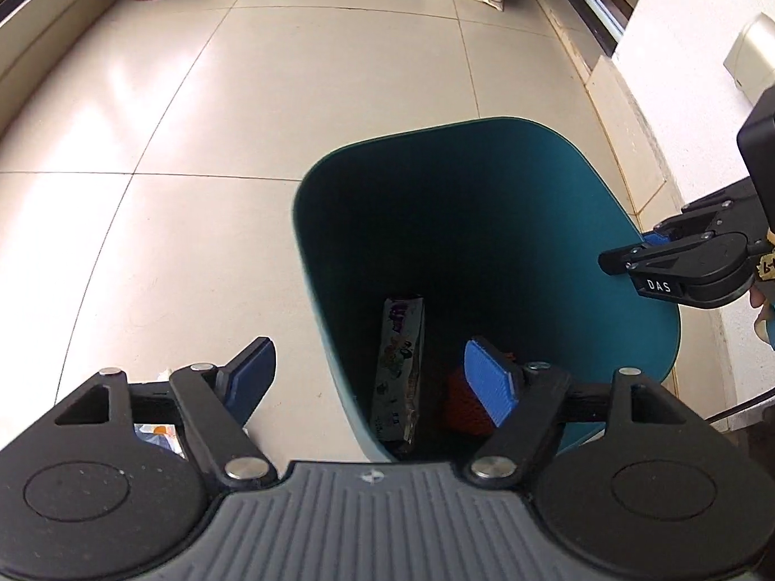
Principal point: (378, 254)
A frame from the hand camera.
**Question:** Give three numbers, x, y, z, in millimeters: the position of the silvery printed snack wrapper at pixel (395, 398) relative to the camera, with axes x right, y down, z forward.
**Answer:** (24, 153, 380)

